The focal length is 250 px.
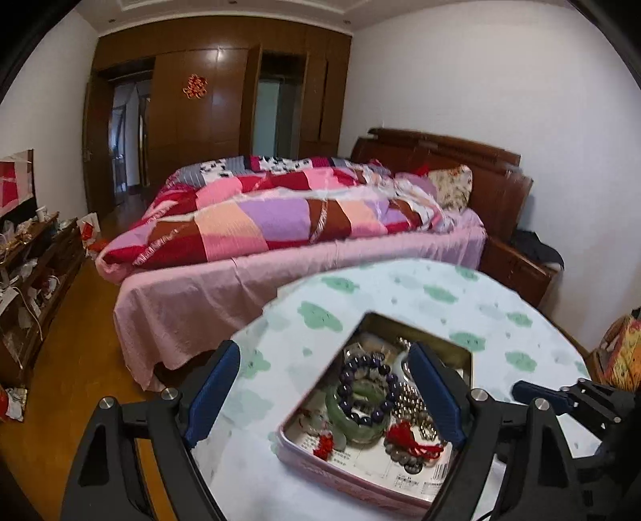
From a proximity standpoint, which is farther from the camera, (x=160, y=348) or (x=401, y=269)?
(x=160, y=348)

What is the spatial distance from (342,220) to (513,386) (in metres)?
0.882

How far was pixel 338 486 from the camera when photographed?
138mm

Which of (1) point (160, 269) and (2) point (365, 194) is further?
(2) point (365, 194)

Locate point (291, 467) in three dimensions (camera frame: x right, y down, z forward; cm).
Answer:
(-2.7, 16.1, 16.0)

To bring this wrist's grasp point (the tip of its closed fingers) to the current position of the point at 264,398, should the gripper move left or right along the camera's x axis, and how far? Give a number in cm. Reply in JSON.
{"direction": "left", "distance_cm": 5.9}

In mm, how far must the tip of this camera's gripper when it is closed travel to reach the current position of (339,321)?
213

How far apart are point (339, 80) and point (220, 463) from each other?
3.953m

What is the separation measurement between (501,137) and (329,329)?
2.038 m

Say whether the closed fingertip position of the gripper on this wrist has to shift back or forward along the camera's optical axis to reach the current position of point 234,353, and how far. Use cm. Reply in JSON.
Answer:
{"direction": "back", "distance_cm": 2.3}

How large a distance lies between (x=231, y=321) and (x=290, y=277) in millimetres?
247

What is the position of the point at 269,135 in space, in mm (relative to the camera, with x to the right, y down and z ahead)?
(-868, -2255, 3414)

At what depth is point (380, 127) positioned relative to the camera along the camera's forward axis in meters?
2.488

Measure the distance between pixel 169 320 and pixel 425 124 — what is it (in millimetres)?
2545

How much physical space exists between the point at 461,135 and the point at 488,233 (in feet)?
3.124

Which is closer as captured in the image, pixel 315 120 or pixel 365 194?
pixel 365 194

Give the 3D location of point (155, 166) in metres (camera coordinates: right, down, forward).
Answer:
(-2.060, -1.348, 2.288)

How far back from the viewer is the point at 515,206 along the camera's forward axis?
1.223 metres

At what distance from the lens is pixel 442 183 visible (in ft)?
5.045

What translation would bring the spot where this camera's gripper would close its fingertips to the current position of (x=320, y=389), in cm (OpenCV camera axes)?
(-0.3, 8.1, 10.4)

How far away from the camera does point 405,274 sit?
0.472m

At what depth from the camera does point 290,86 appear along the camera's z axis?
9.301ft

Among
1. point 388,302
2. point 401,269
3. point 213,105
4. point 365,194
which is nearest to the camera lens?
point 388,302

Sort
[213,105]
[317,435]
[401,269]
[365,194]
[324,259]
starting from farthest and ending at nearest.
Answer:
[213,105] → [365,194] → [324,259] → [401,269] → [317,435]

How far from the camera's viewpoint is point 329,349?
293mm

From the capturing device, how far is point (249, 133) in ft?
8.229

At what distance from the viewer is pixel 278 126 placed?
3.363 metres
